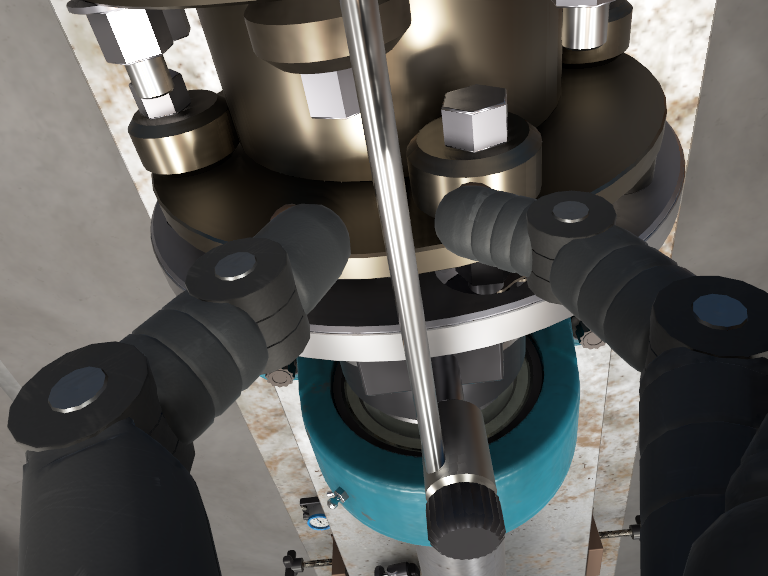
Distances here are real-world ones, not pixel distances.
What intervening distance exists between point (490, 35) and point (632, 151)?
2.80 inches

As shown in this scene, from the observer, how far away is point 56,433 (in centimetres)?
8.6

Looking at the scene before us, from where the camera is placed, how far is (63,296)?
1.62 m

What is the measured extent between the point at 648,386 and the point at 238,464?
85.59 inches

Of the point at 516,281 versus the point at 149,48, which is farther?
the point at 516,281

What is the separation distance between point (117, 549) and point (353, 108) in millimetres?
142

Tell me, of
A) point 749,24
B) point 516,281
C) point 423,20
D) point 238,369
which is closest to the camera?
point 238,369

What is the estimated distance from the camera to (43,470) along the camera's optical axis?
8.1cm

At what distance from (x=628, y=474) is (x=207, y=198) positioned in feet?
3.04

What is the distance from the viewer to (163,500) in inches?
3.06

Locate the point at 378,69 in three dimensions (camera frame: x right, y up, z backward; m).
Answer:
(-0.001, 0.048, -0.133)

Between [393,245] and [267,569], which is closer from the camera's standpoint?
[393,245]

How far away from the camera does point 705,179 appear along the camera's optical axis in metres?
1.44

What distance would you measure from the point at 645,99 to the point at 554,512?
57.1cm

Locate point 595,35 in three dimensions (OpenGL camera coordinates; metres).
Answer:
(0.066, 0.079, -0.190)

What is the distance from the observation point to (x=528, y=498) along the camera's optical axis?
0.37 metres

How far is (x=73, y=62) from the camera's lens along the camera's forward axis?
1.24 meters

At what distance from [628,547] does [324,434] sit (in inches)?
101.71

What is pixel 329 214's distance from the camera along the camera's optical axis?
12.8cm

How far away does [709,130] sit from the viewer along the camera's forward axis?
1.36 meters

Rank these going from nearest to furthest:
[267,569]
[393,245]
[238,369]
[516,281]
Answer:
1. [238,369]
2. [393,245]
3. [516,281]
4. [267,569]

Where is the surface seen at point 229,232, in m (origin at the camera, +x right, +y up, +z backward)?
(-0.059, 0.021, -0.232)

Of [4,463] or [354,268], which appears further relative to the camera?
[4,463]
